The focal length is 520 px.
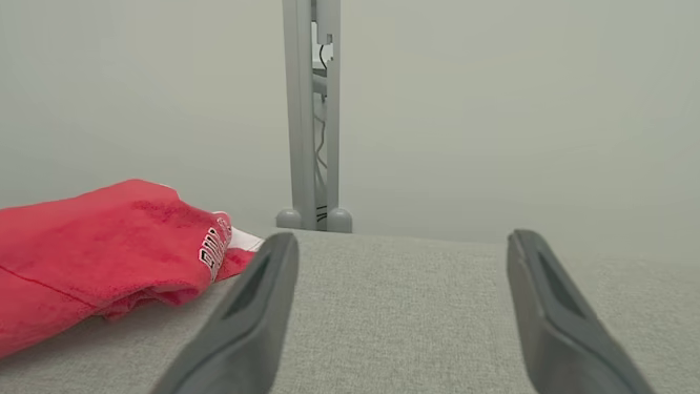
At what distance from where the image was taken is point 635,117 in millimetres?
675

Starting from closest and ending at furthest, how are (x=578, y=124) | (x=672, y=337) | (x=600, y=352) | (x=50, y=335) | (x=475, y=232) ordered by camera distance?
(x=600, y=352) < (x=50, y=335) < (x=672, y=337) < (x=578, y=124) < (x=475, y=232)

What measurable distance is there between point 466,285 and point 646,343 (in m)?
0.128

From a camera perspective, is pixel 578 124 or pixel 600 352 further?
pixel 578 124

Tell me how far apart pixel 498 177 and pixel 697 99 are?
0.286 m

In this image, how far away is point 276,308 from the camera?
8.9cm

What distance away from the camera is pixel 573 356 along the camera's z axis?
3.08 inches

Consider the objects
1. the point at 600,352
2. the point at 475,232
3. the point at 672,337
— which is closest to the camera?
the point at 600,352

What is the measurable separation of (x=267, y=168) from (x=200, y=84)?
15.1 cm

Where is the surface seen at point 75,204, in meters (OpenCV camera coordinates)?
(-0.166, 0.004, 0.329)

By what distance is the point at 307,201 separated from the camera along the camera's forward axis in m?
0.794

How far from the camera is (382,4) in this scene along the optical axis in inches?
26.07

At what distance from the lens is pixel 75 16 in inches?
27.82

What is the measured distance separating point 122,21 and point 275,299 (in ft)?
2.373

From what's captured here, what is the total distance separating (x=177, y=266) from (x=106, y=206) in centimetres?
5.6

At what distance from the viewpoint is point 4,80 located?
757 millimetres

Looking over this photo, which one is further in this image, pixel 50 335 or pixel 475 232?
pixel 475 232

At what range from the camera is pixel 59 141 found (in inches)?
31.06

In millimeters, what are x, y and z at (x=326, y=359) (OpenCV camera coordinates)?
(-13, 95, 313)

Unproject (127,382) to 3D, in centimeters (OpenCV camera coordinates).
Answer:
(-11.7, 9.8, 29.2)

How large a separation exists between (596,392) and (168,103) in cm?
75.1

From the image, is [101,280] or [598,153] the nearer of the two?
[101,280]

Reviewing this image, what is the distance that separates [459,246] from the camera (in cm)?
45.5
